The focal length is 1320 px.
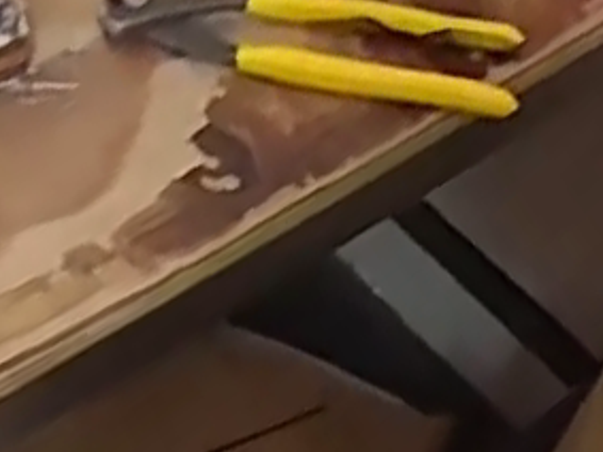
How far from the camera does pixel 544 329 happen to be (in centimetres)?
110.7

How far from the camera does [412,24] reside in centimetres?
52.1

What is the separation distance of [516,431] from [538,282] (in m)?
0.184

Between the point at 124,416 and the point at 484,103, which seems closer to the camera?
the point at 484,103

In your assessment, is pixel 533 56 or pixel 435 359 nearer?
pixel 533 56

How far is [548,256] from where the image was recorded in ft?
3.489

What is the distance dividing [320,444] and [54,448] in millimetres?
232

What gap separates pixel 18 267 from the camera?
0.450 m

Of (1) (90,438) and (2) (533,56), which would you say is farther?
(1) (90,438)

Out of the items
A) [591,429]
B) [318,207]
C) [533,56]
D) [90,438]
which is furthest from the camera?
[90,438]

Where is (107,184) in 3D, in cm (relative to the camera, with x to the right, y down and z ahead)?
(-7.0, -1.5, 47.7)

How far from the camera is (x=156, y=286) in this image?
0.451 m

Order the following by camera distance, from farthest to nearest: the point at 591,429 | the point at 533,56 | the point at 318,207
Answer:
the point at 591,429 → the point at 533,56 → the point at 318,207

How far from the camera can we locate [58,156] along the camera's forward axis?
1.577 ft

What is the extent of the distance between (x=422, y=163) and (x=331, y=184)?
621mm

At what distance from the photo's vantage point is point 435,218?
44.79 inches

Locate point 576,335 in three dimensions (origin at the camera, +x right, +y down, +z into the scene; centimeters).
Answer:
(22.5, 9.0, 109.3)

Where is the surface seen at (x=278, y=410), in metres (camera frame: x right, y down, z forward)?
(-0.021, 0.161, 1.160)

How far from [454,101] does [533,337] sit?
631 mm

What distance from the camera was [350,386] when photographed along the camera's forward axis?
1163 mm

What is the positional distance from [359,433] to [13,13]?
72.4cm

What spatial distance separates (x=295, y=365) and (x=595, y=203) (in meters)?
0.324

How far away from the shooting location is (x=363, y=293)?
128.3 centimetres
